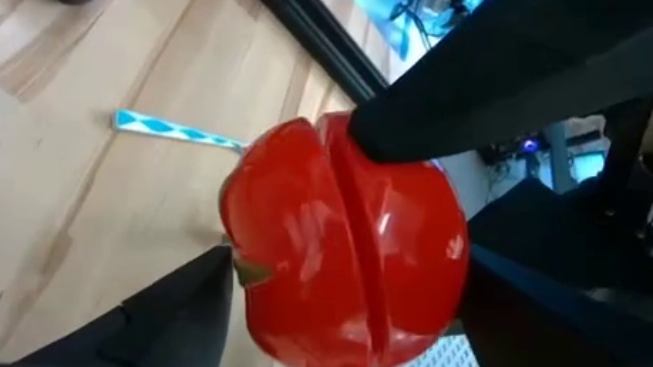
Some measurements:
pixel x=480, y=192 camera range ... 328.4 cm
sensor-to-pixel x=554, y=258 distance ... 12.7 cm
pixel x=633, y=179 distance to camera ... 12.8 cm
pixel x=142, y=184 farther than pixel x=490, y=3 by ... 26.8 cm
